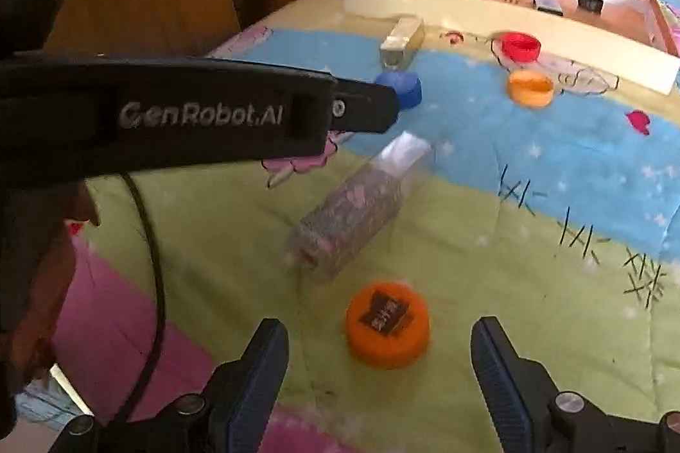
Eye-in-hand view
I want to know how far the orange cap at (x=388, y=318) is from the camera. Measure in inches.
5 in
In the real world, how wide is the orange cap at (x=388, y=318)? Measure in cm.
3 cm
